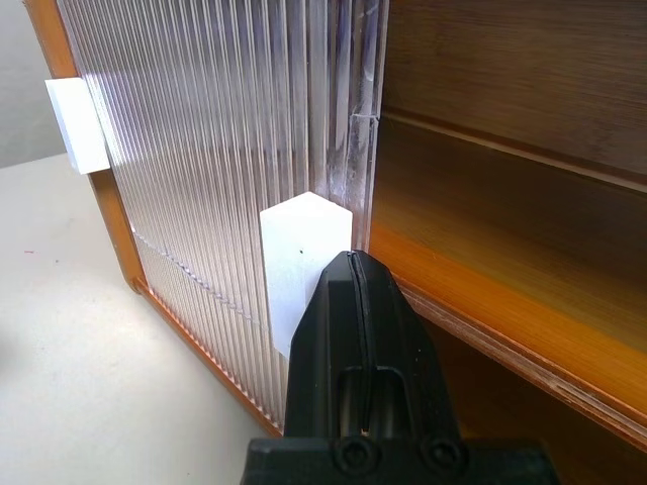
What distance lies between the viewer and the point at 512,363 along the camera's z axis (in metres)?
0.124

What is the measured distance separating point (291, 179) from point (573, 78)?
7.4 centimetres

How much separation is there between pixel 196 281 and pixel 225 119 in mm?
99

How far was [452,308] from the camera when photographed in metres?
0.137

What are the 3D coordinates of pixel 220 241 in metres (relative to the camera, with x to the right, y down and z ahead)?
(-0.040, 0.000, 0.162)

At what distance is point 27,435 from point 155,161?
197mm

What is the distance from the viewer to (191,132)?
14.7 centimetres

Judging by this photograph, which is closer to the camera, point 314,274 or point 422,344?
point 422,344

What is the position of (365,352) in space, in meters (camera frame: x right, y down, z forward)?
(0.008, 0.020, 0.071)

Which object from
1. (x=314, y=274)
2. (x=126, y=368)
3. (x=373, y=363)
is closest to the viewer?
(x=373, y=363)

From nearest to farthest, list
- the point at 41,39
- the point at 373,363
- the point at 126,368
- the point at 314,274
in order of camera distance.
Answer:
1. the point at 373,363
2. the point at 314,274
3. the point at 41,39
4. the point at 126,368

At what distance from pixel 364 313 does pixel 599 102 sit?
74mm

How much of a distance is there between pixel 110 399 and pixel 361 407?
25.0cm

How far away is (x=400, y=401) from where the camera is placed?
0.214 feet

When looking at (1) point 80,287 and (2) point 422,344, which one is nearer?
(2) point 422,344

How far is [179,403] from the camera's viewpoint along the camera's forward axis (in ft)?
0.846

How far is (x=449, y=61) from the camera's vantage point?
0.111 m

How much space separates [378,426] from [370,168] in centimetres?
5.7

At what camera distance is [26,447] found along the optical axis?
0.778ft

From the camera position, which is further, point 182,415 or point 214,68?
point 182,415

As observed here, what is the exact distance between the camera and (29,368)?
281mm

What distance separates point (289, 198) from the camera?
0.116 metres

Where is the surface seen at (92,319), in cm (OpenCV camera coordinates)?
(-18.1, 6.2, 31.6)
